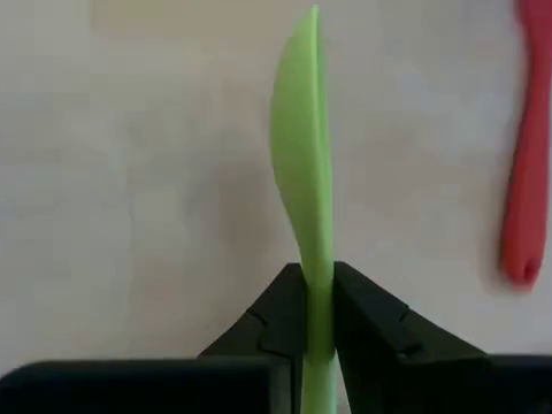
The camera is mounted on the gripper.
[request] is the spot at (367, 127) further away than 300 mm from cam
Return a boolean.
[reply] false
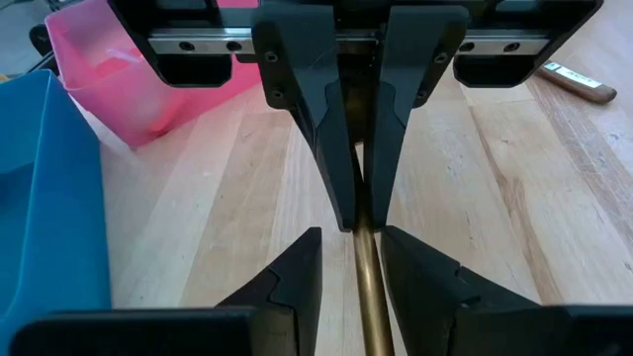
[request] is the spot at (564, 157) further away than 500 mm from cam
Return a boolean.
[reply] false
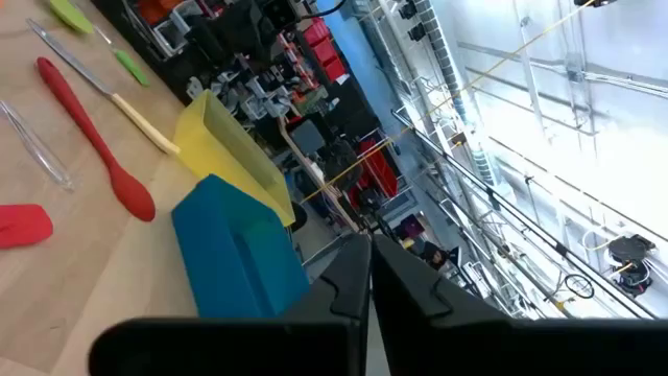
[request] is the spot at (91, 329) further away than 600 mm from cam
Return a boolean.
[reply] false
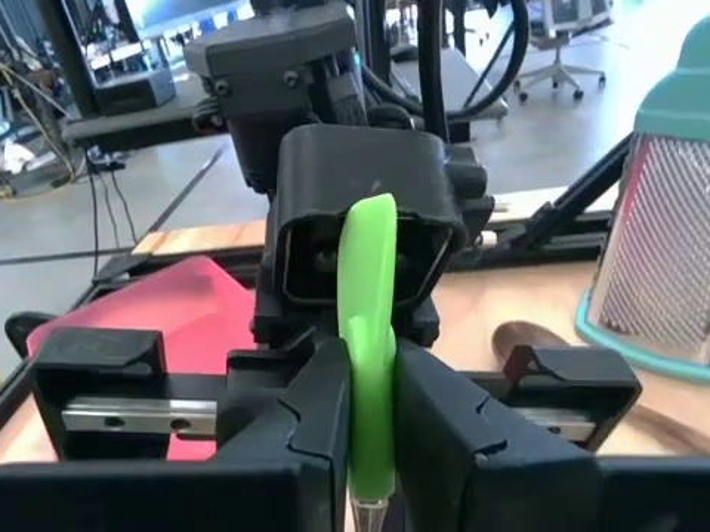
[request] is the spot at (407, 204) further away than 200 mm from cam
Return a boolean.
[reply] false
